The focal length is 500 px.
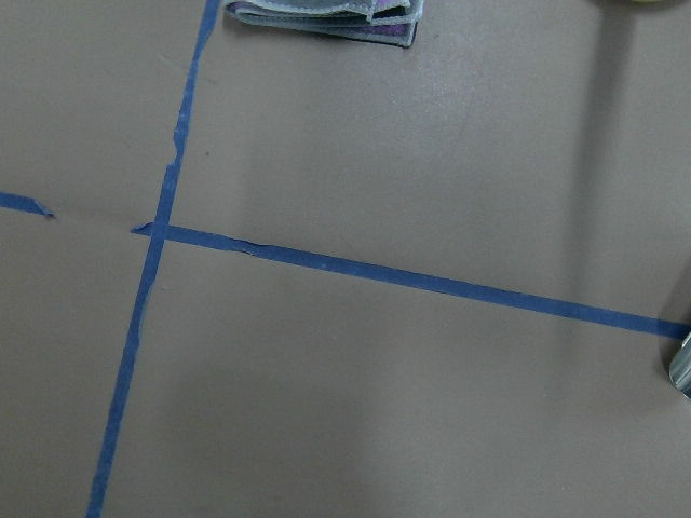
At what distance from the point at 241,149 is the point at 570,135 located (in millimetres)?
219

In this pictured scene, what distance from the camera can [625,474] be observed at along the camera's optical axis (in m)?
0.312

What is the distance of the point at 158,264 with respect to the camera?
0.334 m

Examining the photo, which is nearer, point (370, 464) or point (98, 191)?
point (370, 464)

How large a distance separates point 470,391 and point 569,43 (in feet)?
0.786

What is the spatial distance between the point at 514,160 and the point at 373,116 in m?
0.098

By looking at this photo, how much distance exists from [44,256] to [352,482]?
0.254m

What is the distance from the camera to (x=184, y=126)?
340mm

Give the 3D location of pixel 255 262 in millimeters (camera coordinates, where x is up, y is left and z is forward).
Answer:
(-4, 61, 331)

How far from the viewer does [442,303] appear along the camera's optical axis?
12.76 inches

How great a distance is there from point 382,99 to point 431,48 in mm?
48

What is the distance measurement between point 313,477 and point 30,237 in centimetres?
24.8

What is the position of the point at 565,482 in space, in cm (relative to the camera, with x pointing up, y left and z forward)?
(-14.2, -13.7, 31.3)

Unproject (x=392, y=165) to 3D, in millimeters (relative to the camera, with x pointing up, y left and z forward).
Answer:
(61, -30, 332)

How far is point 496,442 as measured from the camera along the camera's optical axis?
31.6cm

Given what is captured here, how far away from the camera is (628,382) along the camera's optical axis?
1.035 feet

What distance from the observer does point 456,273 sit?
1.067 ft

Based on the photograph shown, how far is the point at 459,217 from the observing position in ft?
1.075

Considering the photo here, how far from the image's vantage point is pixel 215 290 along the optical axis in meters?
0.331
